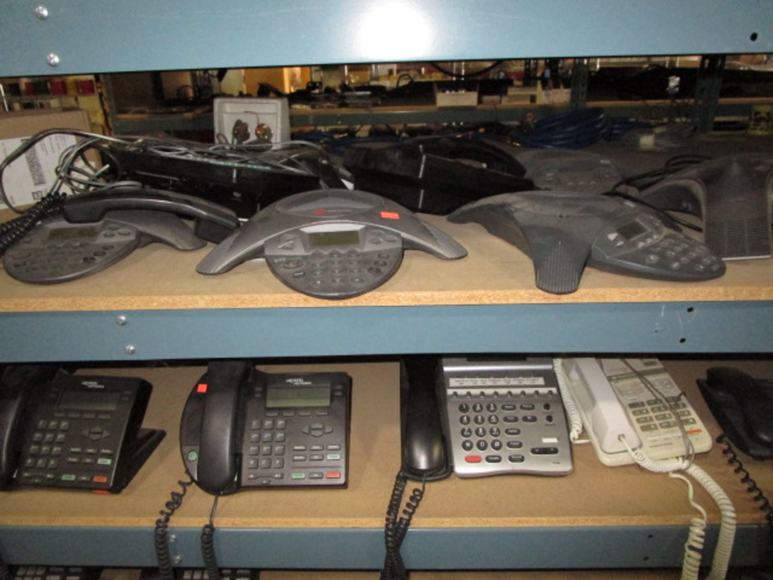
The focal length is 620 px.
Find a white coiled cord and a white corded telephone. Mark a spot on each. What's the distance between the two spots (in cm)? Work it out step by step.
White coiled cord: at (569, 404), depth ≈ 86.6 cm
White corded telephone: at (632, 409), depth ≈ 81.6 cm
Difference in the image plane ≈ 6.9 cm
Depth difference = 86.6 − 81.6 = 5.0 cm
Total distance = √(difference in the image plane² + depth difference²) = √(6.9² + 5.0²) = 8.5 cm
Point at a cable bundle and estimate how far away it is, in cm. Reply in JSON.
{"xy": [567, 130], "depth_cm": 144.2}
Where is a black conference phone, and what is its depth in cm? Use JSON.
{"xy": [589, 237], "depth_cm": 66.2}
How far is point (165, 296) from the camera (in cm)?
65.7
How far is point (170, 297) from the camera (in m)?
0.66
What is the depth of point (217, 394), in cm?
79.8
